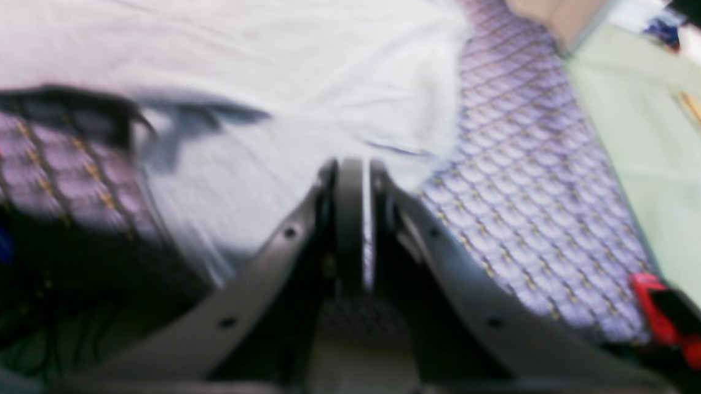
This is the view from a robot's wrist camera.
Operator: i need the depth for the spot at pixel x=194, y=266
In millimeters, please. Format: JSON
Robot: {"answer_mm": 245}
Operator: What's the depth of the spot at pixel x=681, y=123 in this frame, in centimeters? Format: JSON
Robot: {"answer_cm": 49.8}
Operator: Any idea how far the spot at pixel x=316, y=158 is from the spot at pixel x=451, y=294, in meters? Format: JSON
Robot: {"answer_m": 0.253}
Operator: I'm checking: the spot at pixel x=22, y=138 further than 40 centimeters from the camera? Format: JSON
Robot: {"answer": false}
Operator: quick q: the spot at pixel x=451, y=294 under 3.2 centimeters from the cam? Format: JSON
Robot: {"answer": false}
